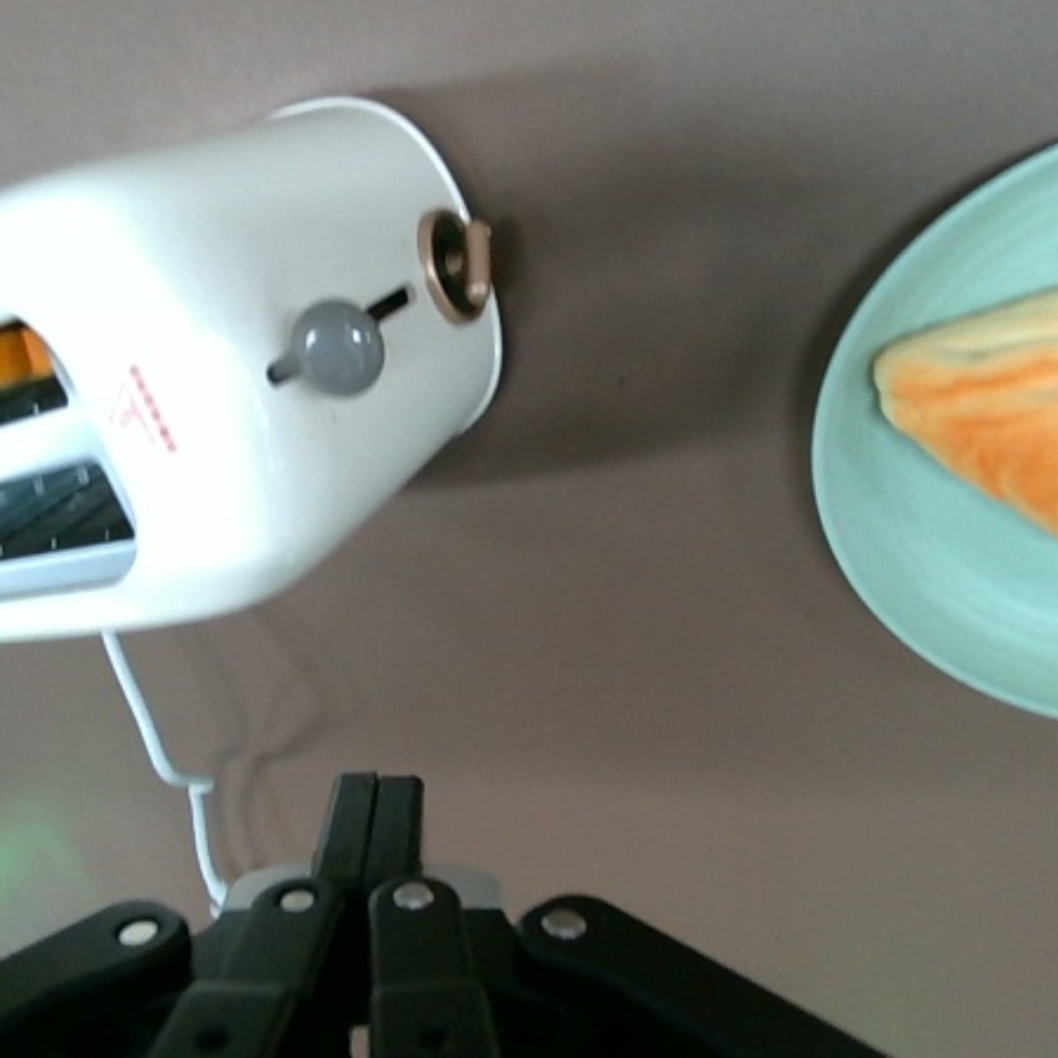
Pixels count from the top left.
**Question:** In the picture, is moving to the toaster located at (199, 352) from the centre a move away from or towards the left edge?
**Answer:** towards

**Question:** Was the camera aimed too far right to have the toaster located at (199, 352) centred?
**Answer:** yes

**Question:** Which direction of camera yaw, right or left, would take the round grey button located at (333, 347) farther from the middle of the image?
**Answer:** right

